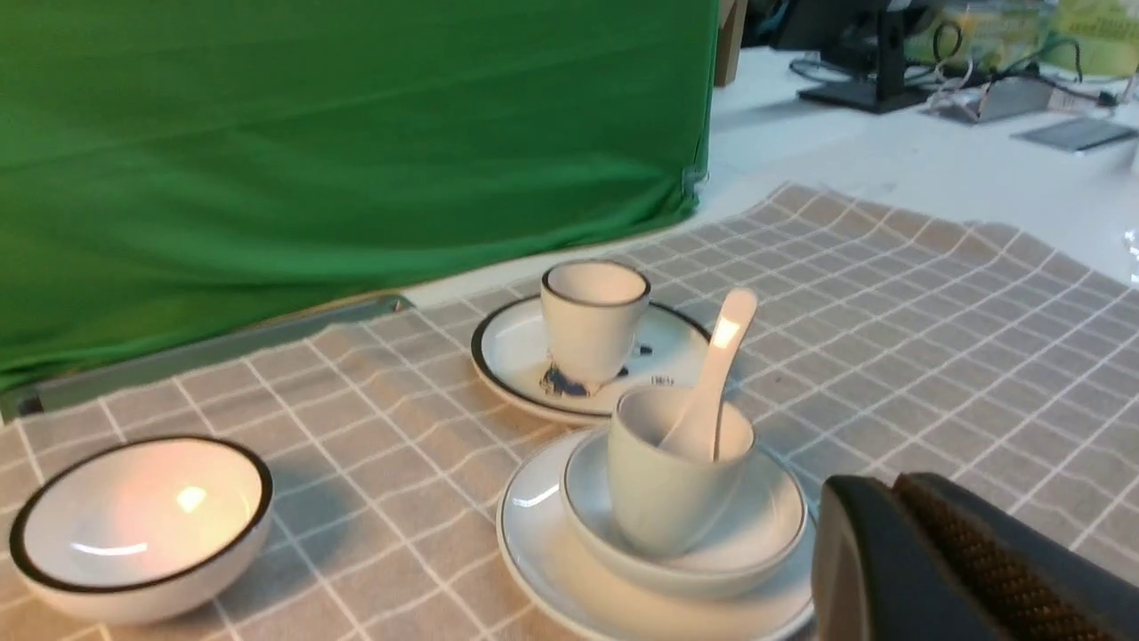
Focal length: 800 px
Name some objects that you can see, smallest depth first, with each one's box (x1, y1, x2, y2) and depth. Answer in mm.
1. white cup: [608, 386, 755, 558], 408 mm
2. white bowl: [10, 436, 273, 624], 415 mm
3. white spoon: [659, 288, 758, 461], 415 mm
4. white plate: [497, 430, 815, 641], 432 mm
5. white bowl: [561, 431, 809, 600], 457 mm
6. white cup: [541, 260, 650, 384], 535 mm
7. green cloth: [0, 0, 717, 390], 575 mm
8. white plate: [471, 296, 709, 425], 617 mm
9. checkered tablecloth: [0, 185, 1139, 641], 684 mm
10. black monitor stand: [798, 12, 930, 115], 1479 mm

